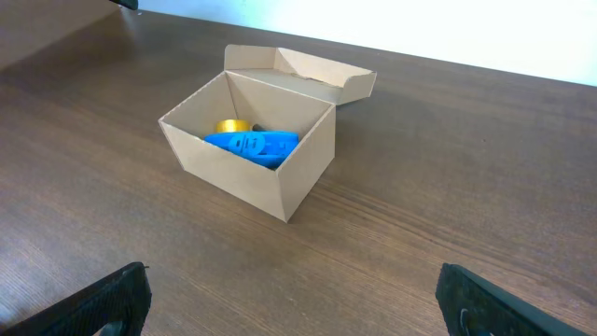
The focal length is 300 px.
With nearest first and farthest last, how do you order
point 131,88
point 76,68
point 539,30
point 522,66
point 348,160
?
1. point 348,160
2. point 539,30
3. point 522,66
4. point 131,88
5. point 76,68

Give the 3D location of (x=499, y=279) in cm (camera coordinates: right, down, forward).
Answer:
(22.4, 12.4, 32.9)

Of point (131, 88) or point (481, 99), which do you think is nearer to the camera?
point (481, 99)

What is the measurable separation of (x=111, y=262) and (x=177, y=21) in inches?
28.26

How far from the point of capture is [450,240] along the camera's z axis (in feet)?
1.193

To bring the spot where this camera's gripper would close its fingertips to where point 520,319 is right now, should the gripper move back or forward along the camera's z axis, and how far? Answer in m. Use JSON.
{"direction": "back", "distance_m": 0.033}

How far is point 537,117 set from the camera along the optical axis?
0.491 m

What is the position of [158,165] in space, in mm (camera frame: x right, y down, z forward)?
(-222, -2, 487)

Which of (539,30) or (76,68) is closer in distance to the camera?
(539,30)

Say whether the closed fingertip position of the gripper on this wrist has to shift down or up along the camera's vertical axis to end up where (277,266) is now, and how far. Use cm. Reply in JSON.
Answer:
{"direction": "down", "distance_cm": 8.3}

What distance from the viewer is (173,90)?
627 mm

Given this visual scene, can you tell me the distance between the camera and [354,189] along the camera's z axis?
0.423 m

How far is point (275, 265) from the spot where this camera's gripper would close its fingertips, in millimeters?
279

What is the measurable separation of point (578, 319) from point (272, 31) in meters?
0.763

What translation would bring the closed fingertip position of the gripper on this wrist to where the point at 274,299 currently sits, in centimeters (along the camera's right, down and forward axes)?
(-2.3, 11.2, 24.0)

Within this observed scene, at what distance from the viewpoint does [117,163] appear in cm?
49.6

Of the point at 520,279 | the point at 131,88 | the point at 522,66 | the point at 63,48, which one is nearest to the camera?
the point at 520,279

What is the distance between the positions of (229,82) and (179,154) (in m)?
0.138

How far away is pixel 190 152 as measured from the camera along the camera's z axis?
0.405 m

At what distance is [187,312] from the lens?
1.092ft

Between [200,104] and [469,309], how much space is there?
0.440m

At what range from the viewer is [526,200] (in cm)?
39.1

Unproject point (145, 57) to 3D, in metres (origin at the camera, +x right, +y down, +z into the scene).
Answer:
(-0.365, -0.265, 0.729)

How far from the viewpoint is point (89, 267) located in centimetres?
37.8

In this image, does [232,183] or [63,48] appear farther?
[63,48]

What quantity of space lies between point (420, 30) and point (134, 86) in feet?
1.993

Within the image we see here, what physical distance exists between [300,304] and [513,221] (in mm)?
281
